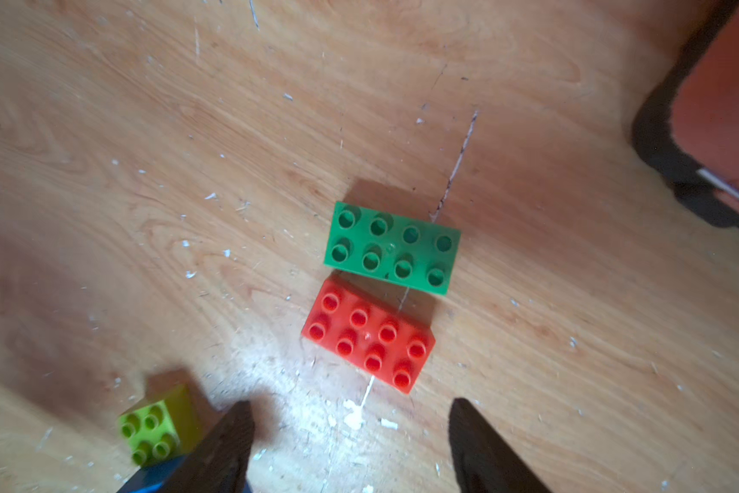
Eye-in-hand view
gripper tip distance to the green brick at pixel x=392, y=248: 76 mm
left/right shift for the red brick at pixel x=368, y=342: 7 mm right
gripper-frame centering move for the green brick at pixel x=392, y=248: 18 mm right / 24 mm up
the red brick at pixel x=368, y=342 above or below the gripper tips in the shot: above
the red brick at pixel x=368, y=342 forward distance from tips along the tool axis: 53 mm
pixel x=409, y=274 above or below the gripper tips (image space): above
